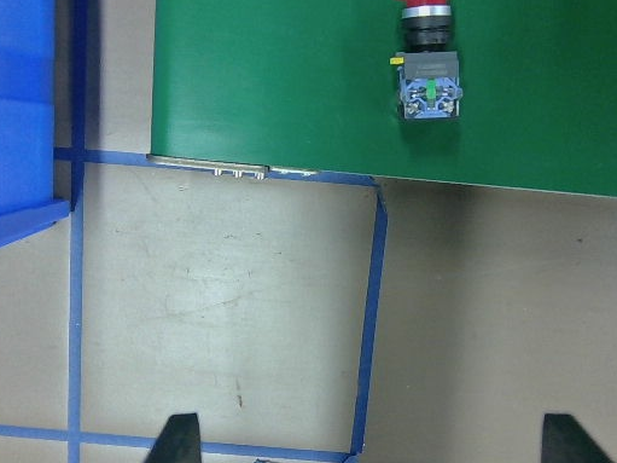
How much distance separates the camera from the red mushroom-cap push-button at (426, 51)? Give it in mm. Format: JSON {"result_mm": 347}
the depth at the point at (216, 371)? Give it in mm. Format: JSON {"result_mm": 474}
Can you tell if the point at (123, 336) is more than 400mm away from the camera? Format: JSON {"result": true}
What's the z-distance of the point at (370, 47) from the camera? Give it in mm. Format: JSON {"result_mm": 357}
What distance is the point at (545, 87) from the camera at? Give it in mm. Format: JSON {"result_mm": 357}
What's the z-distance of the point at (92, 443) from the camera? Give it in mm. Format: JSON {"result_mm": 490}
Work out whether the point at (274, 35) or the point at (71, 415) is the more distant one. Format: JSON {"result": "point at (71, 415)"}
